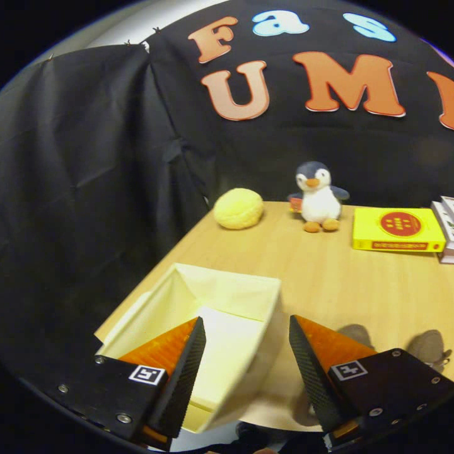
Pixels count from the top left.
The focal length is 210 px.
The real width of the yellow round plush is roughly 16.2 centimeters.
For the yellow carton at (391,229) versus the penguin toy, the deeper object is the penguin toy.
